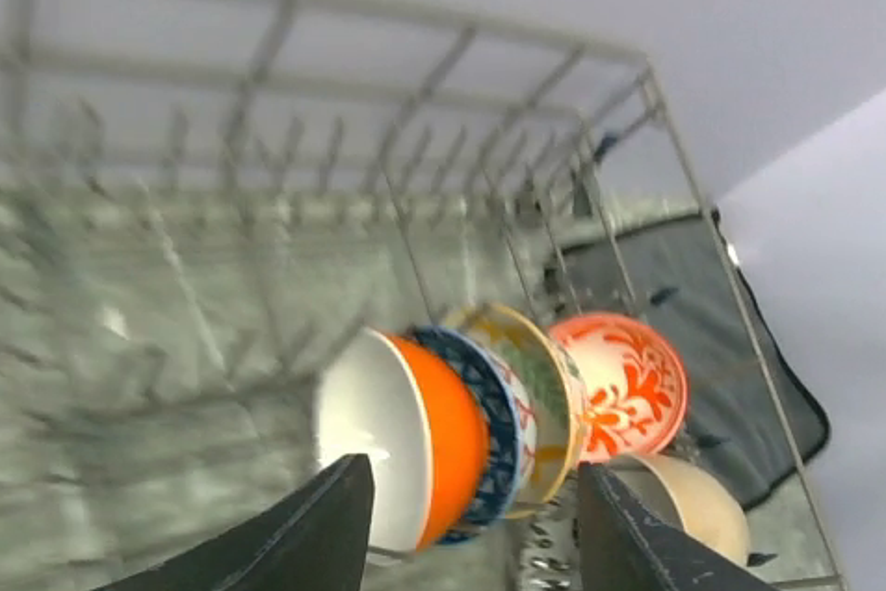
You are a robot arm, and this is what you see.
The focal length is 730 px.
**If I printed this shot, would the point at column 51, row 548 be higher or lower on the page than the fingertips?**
lower

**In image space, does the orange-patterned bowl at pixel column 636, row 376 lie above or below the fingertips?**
above

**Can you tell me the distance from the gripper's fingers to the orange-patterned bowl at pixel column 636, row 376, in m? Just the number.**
0.344

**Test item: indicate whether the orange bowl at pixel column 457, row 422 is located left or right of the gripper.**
left

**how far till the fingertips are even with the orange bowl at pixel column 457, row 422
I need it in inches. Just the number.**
4.8

